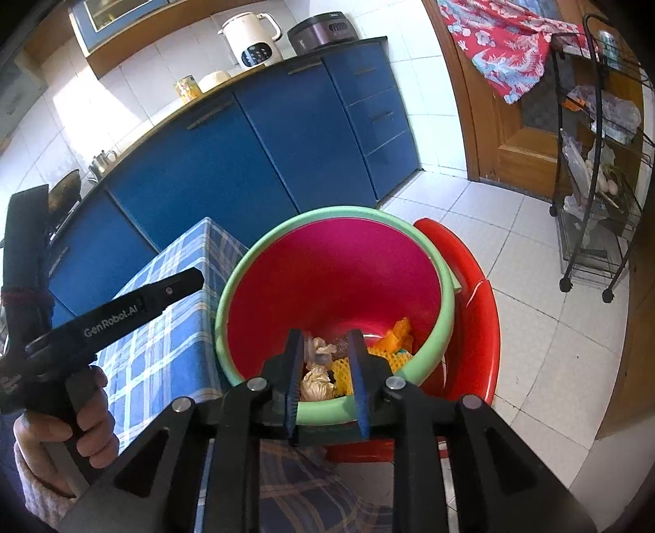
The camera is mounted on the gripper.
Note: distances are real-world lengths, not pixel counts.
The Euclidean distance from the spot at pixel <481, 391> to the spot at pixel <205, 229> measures 18.6 in.
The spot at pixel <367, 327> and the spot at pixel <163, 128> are 28.9 in apart.
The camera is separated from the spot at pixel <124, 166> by 19.1 in.
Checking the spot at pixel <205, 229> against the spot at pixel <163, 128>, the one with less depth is the spot at pixel <205, 229>.
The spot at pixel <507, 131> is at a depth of 28.7 in.
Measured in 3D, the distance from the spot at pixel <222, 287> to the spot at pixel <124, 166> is 21.3 in.
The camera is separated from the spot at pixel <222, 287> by 13.2 in.
